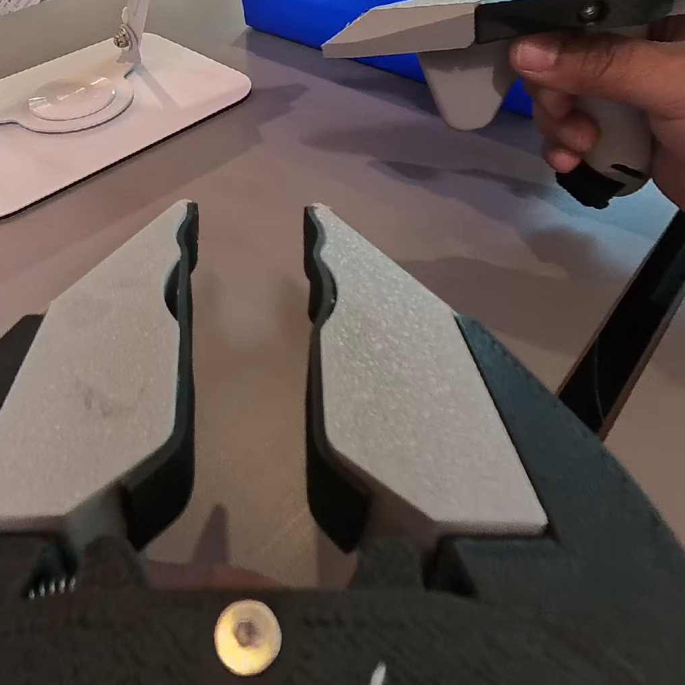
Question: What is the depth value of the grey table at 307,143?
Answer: 333 millimeters, roughly.

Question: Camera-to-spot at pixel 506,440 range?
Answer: Its depth is about 80 millimeters.

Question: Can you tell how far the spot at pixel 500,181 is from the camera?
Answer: The depth is 316 millimeters.

